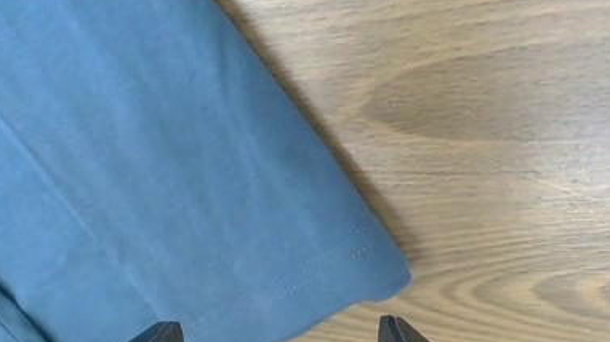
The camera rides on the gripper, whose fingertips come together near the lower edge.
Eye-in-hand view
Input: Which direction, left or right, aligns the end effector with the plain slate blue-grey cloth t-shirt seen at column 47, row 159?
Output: left
